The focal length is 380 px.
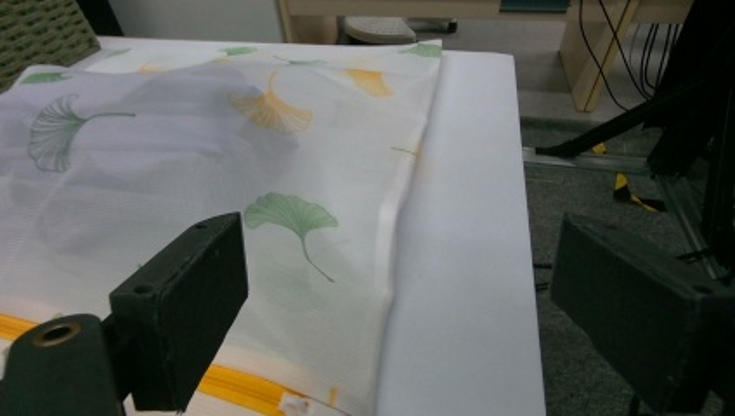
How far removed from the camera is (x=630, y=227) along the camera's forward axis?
40.34 inches

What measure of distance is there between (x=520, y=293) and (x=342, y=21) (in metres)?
2.024

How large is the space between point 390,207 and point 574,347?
77.5cm

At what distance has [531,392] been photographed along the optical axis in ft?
0.528

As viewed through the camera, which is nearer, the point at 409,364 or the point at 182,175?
the point at 409,364

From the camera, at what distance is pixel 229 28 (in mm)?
1496

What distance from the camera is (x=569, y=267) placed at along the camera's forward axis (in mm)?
89

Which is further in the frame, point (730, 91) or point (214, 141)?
point (730, 91)

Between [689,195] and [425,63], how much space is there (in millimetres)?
1122

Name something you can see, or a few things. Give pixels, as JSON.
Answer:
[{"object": "floor", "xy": [591, 210]}]

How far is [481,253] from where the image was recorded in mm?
215

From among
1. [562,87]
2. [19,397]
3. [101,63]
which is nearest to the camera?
[19,397]

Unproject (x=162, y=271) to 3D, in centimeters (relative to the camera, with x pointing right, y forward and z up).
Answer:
(-3.7, 6.8, -1.2)

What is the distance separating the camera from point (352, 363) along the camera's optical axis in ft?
0.568

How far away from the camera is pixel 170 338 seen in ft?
0.213

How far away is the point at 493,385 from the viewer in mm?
163

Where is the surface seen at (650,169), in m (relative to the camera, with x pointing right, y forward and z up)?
(0.885, 1.161, 0.120)

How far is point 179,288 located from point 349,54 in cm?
39.6
